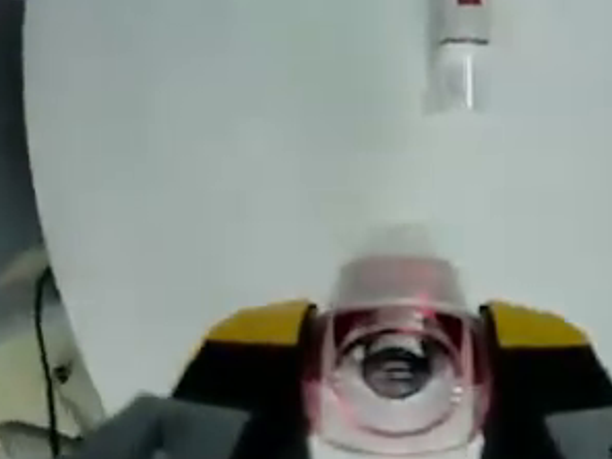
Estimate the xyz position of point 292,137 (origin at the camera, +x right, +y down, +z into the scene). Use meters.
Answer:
(-0.009, -0.057, 0.269)

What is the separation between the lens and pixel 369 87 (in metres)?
0.255

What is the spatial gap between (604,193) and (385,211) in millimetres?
153

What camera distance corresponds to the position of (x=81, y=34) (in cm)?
28.1

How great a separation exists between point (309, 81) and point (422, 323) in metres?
0.207

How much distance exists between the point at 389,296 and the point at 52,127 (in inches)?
12.37

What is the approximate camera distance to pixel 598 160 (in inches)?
9.49

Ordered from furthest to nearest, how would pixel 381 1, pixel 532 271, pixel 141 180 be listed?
pixel 141 180
pixel 532 271
pixel 381 1

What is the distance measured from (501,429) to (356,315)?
0.040m

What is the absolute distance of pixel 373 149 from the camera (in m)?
0.263

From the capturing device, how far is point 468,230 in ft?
0.869

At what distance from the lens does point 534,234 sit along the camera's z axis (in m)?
0.259

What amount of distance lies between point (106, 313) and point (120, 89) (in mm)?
173

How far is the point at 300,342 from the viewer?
0.095 meters

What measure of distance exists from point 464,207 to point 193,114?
18.7cm

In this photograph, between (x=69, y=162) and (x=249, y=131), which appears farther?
(x=69, y=162)

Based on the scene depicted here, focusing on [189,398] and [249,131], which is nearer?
[189,398]

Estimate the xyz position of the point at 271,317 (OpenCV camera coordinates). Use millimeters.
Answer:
(-9, 22, 106)

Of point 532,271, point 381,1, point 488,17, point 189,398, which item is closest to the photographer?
point 189,398

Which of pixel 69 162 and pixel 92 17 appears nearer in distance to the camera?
pixel 92 17

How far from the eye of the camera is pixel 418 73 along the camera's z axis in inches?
9.79

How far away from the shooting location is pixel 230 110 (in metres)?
0.272

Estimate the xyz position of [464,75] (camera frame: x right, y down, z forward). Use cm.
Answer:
(9.1, -8.7, 22.6)
